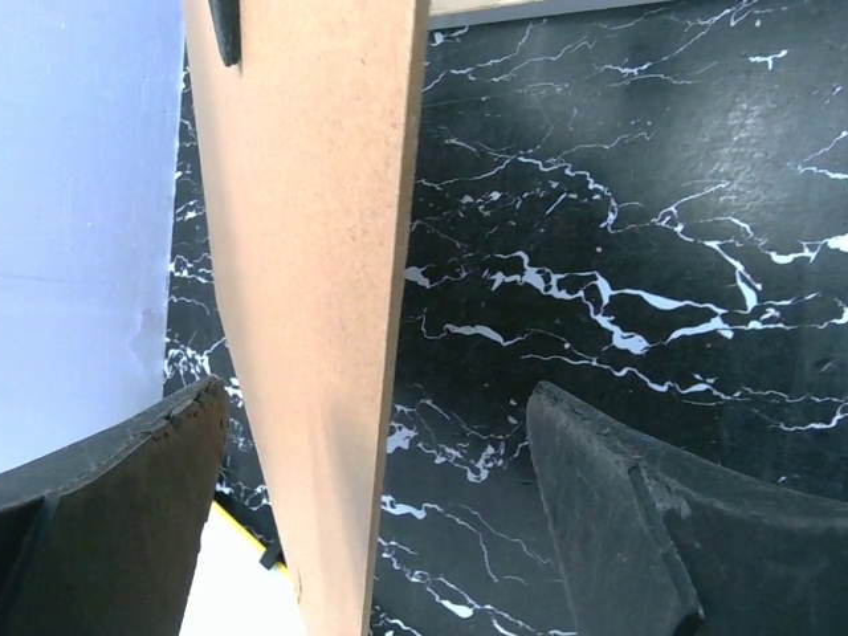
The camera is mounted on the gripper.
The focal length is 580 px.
Would you say the brown board at (306, 113) is less than 10cm from the gripper's fingertips? yes
